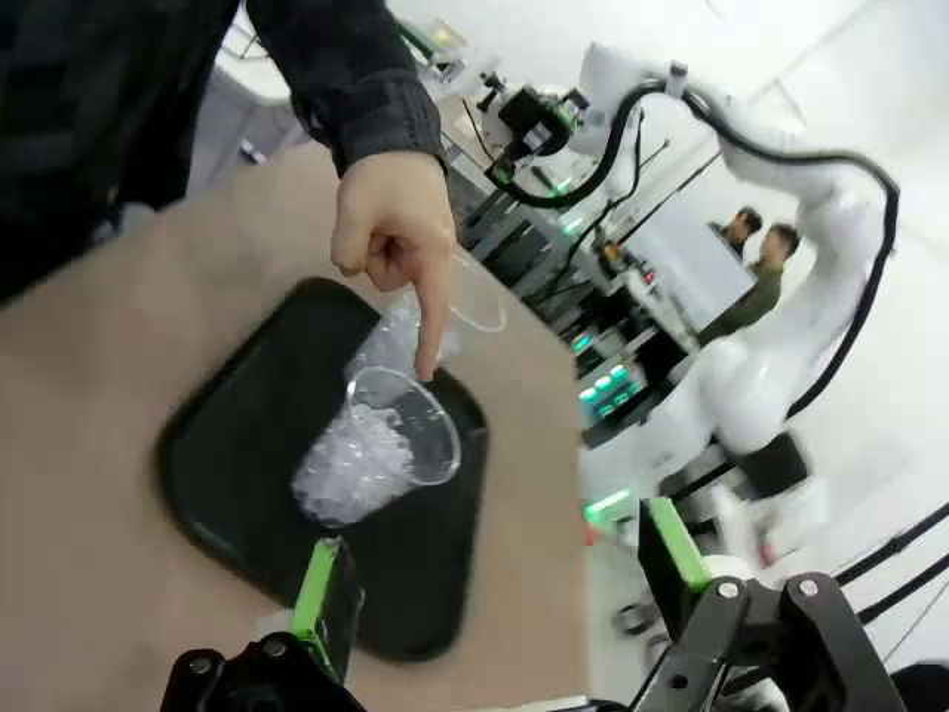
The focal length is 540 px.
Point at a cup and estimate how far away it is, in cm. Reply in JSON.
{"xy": [383, 411], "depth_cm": 38.7}
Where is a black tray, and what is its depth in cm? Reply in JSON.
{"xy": [232, 445], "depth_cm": 36.7}
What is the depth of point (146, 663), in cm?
22.8
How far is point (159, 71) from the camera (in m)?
0.352
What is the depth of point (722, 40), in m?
2.798
